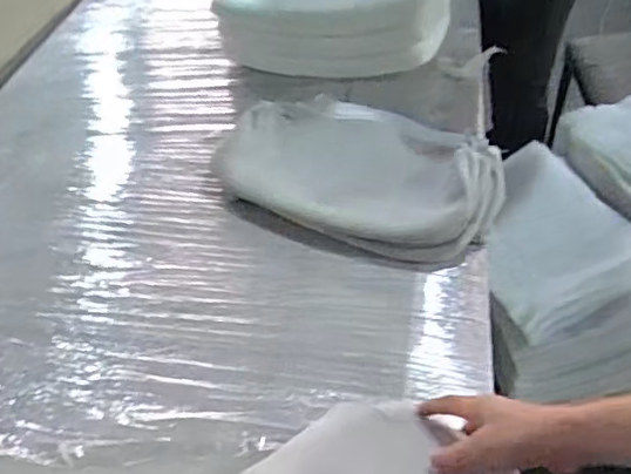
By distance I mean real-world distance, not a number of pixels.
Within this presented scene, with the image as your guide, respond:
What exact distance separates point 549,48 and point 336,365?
159.4 cm

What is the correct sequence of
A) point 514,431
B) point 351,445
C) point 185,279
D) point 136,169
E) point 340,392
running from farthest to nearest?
point 136,169 → point 185,279 → point 340,392 → point 351,445 → point 514,431

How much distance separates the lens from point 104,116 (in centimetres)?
135.3

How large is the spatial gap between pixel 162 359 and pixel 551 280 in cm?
77.8

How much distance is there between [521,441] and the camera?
60.4cm

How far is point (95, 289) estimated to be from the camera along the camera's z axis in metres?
0.97

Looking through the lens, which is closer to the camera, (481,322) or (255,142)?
(481,322)

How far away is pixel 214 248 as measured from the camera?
40.33 inches

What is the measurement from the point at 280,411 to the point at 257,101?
0.62 metres

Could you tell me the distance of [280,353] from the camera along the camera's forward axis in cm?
86.4

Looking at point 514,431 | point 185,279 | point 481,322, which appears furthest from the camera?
point 185,279

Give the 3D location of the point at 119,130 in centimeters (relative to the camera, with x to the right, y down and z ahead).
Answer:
(-38.5, -20.8, 131.7)

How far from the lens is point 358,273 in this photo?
3.131 feet

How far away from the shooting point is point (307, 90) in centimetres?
130.5

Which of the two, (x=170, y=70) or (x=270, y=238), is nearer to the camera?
(x=270, y=238)

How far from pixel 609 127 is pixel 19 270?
48.28 inches

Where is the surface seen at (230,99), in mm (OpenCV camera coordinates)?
(-165, -268, 1308)

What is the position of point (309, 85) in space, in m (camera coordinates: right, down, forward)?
(-0.013, -0.295, 1.305)

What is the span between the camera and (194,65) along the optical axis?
4.724ft

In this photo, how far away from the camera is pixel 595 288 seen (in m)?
1.25

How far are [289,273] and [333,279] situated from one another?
0.07m

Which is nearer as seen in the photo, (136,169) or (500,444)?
(500,444)

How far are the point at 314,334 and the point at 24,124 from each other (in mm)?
849
